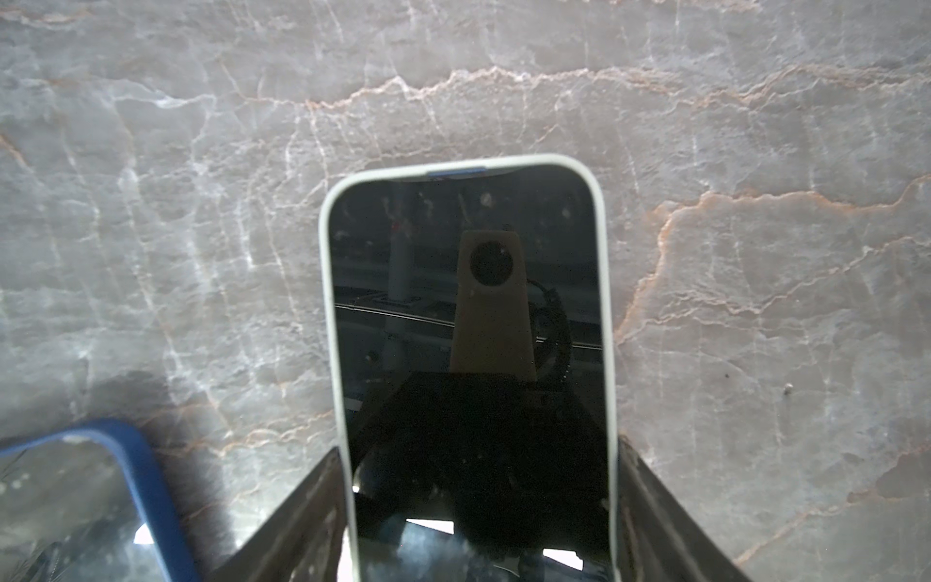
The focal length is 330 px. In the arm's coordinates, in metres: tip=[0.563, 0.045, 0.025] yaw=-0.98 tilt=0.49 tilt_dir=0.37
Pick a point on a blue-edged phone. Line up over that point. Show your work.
Blue-edged phone: at (88, 520)
Spot straight below the gripper: (474, 466)
Gap right in the picture: about -0.094 m
Gap up in the picture: about -0.004 m
Picture right, in the arm's axes = (cos(yaw), sin(yaw)) = (cos(-0.98), sin(-0.98)) = (0.557, -0.830)
Picture up, in the arm's axes = (-sin(yaw), cos(yaw)) = (0.830, 0.557)
Move = gap right * picture right + gap up * picture up = -0.094 * (0.557, -0.830) + (-0.004) * (0.830, 0.557) = (-0.056, 0.076) m
New position = tip + move = (0.563, 0.045) + (-0.056, 0.076) = (0.507, 0.121) m
Distance to move = sqrt((-0.056)^2 + 0.076^2) = 0.094 m
Lined up to begin with (within 0.02 m)? 0.094 >= 0.02, so no
